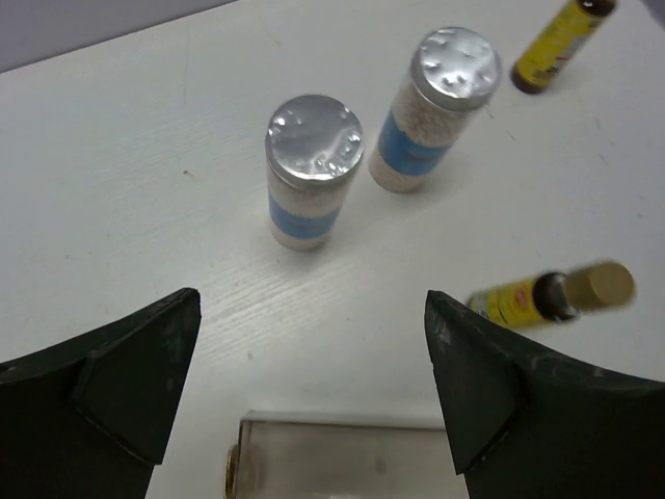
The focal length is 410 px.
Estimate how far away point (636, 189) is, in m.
0.429
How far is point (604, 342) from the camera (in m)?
0.380
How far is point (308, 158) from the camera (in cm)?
23.4
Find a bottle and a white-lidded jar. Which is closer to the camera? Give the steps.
Bottle: pixel (580, 18), depth ~ 35.9 cm
White-lidded jar: pixel (315, 146), depth ~ 23.5 cm
Compare the depths: 23.5 < 35.9
Closer: white-lidded jar
